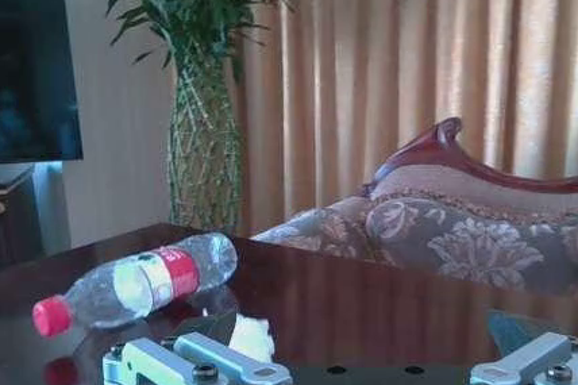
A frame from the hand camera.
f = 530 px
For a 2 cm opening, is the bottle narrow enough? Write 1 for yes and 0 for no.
0
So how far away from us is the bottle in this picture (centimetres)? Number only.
49.1
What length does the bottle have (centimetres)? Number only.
20.9
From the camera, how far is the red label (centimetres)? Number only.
53.6
